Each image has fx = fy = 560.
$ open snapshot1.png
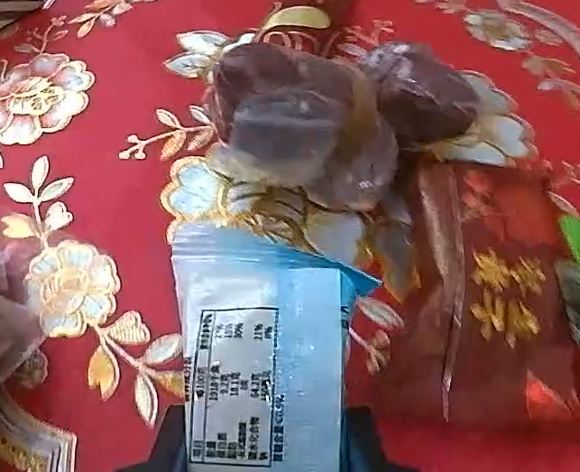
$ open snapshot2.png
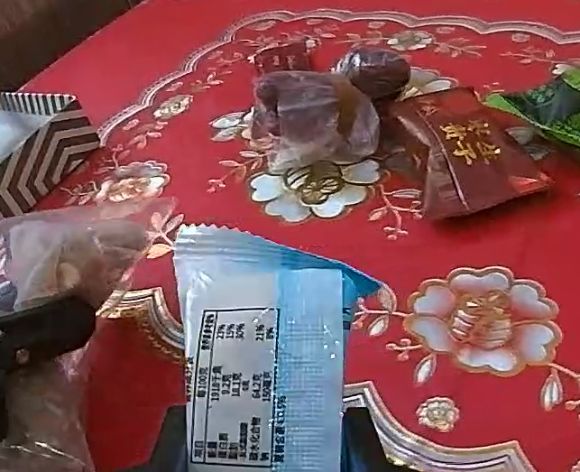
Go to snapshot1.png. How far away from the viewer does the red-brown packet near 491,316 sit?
5.0 inches
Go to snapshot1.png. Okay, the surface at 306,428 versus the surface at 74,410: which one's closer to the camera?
the surface at 306,428
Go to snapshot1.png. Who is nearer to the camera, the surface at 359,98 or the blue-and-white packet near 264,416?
the blue-and-white packet near 264,416
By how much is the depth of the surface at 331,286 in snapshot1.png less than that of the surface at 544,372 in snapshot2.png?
1.5 inches
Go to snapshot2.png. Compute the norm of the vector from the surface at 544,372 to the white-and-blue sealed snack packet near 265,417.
3.8 inches
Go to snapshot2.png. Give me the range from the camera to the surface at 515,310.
6.7 inches
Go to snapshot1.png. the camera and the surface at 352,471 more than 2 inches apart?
yep
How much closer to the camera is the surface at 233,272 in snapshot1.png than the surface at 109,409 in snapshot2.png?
2.8 inches
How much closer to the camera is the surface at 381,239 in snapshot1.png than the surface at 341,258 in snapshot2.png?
2.0 inches
